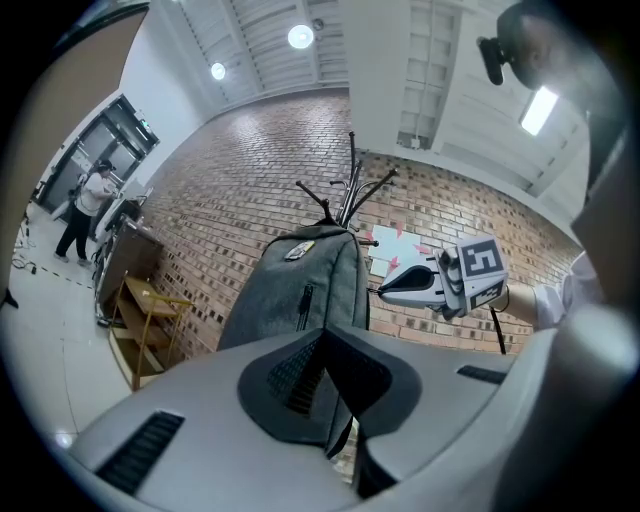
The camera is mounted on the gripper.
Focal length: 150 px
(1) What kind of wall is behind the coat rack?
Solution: A brick wall
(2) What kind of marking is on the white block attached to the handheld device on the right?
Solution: A black-and-white square marker pattern
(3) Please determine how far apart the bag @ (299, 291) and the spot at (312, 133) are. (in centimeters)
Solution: 177 centimetres.
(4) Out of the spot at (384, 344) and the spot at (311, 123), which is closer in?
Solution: The spot at (384, 344).
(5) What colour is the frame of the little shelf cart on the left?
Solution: Gold
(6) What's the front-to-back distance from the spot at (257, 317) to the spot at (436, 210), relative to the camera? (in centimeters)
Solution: 63 centimetres.
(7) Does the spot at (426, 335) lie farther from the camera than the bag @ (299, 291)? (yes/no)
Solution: Yes.
